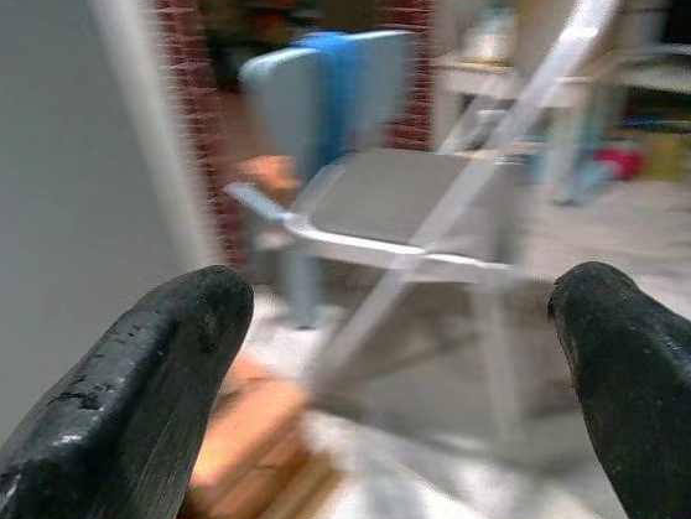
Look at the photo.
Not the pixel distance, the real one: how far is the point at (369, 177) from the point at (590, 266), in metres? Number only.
0.868

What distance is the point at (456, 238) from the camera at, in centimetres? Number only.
74.8

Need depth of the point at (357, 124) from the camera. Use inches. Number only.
40.1

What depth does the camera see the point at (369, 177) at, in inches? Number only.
37.3

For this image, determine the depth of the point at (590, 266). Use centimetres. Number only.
9.4

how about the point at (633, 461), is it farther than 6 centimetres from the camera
yes

